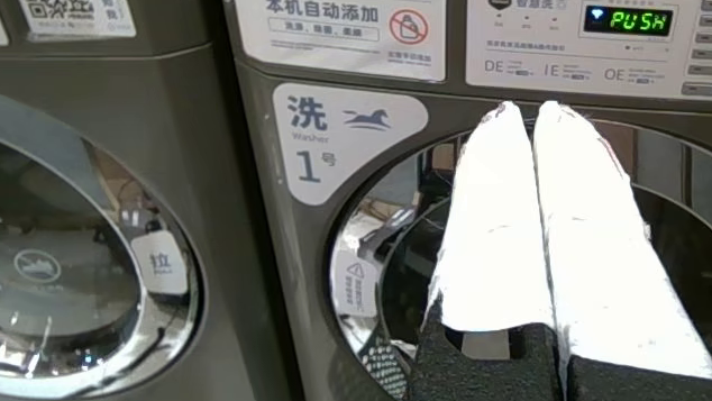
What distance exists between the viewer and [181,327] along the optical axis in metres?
0.995

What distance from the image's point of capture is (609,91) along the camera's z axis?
0.604 m

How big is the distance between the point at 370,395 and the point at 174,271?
0.987 ft

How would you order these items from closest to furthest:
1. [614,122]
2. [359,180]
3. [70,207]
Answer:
[614,122], [359,180], [70,207]

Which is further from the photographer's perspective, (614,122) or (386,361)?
(386,361)

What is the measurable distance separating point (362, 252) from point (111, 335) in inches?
15.92

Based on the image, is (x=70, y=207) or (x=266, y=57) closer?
(x=266, y=57)

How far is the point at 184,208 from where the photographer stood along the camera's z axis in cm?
85.7

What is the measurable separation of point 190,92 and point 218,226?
0.184 m

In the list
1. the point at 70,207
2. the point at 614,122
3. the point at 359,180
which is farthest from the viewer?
the point at 70,207

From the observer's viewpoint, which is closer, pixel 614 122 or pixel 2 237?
pixel 614 122

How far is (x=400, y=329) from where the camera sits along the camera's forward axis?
878 mm

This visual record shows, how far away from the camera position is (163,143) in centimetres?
79.6

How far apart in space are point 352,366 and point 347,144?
36.5cm

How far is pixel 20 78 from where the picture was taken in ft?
2.483

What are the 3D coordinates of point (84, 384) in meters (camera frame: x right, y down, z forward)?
(-0.362, 0.248, 1.075)

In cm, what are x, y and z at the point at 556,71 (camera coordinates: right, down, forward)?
(17.0, -11.0, 60.1)

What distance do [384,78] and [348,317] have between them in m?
0.345

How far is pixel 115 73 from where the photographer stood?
74.3 centimetres

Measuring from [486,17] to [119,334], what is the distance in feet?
2.232

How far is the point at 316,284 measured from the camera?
0.878 m

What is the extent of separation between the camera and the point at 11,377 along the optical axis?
1.082 meters

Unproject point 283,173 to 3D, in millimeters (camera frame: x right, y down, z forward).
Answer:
(-71, -29, 768)
